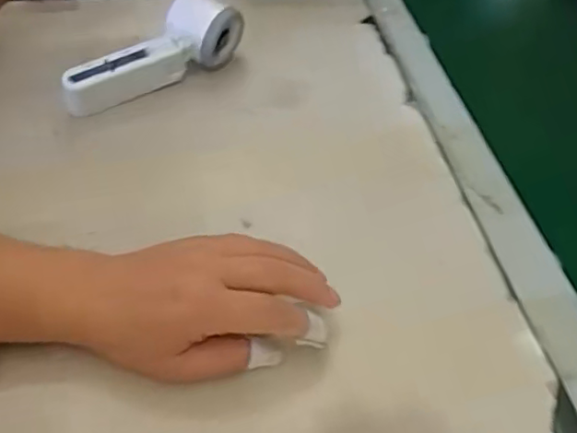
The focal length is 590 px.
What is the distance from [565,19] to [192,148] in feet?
1.931

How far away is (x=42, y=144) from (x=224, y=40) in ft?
0.583

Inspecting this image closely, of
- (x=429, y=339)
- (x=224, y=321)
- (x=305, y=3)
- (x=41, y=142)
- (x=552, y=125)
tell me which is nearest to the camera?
(x=224, y=321)

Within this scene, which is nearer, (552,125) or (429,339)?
(429,339)

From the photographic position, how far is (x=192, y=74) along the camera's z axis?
53.5cm

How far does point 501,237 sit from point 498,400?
0.122 metres

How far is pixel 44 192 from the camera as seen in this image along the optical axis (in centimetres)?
43.9

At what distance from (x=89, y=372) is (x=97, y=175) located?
0.162m

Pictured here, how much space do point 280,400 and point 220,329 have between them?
5.6 centimetres

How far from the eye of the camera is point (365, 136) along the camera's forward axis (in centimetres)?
48.8

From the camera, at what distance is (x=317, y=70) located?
54.1cm

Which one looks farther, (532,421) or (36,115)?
(36,115)

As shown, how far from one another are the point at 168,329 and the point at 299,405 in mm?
85

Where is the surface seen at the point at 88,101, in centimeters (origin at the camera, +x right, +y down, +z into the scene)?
(-16.5, -9.6, 48.3)

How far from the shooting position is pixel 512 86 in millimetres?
899

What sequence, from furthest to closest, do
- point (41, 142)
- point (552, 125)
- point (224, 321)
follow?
point (552, 125)
point (41, 142)
point (224, 321)

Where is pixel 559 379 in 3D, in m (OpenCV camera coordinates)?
(0.160, 0.094, 0.355)

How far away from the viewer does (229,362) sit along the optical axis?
346 millimetres

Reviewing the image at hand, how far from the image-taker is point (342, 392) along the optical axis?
34.7 centimetres

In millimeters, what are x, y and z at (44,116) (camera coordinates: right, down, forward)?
(-201, -84, 486)

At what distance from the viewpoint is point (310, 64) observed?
54.7 centimetres

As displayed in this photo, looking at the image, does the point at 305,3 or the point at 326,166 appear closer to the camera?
the point at 326,166

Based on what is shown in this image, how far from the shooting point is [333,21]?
59.9 cm
